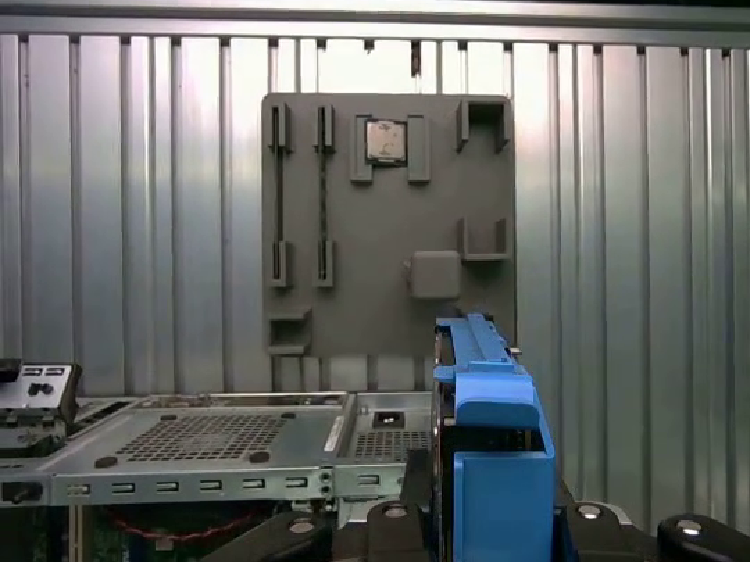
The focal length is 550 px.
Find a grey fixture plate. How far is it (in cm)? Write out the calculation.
Position in the image: (390, 199)
Edges: (388, 95), (391, 356)
Size in the image = sqrt((391 - 388)^2 + (356 - 95)^2) = 261 px
True size: about 21.7 cm
Depth = focal length * true size / size in the image = 550 * 21.7 / 261 = 45.7 cm
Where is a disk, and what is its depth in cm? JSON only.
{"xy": [489, 454], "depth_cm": 10.9}
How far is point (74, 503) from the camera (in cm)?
27.8
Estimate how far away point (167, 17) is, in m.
0.455
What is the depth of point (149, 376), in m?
0.451
